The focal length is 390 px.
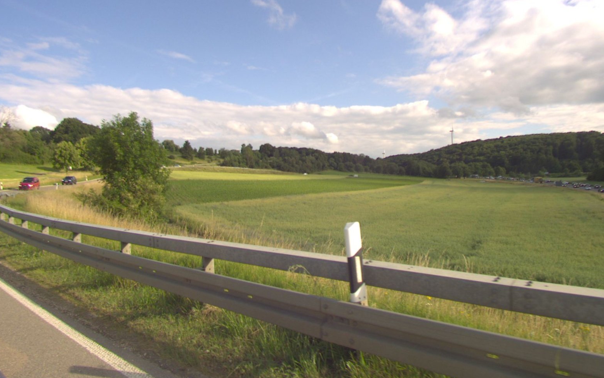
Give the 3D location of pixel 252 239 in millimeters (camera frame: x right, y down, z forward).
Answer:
(-4509, 4496, 35193)

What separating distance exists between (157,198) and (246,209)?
1359 inches

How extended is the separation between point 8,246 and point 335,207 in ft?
214

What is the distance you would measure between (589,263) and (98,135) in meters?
35.0

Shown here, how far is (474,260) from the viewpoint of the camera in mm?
28177

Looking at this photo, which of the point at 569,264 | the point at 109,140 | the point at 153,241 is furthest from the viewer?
the point at 569,264

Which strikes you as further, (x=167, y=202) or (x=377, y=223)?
(x=377, y=223)

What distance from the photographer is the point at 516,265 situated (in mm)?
27173

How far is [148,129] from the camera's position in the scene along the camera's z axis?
2648cm

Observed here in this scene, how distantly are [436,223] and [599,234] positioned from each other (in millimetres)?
18875

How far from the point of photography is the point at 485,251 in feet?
110

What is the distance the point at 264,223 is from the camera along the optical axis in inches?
1922

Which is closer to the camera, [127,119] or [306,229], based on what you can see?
[127,119]

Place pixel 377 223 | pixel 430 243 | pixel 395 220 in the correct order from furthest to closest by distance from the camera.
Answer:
pixel 395 220 > pixel 377 223 > pixel 430 243

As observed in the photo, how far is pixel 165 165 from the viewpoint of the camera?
26.4 meters

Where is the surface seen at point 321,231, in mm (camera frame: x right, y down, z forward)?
(2116, 4651, 43484)

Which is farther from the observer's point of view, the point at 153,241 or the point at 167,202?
the point at 167,202

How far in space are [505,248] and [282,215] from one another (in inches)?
1207

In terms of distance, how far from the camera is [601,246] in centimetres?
3528

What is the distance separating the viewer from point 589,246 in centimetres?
3588

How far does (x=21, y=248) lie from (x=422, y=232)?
139 feet

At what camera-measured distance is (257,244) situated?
107 ft

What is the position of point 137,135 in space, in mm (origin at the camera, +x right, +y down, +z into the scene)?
(-10942, -3445, 25539)
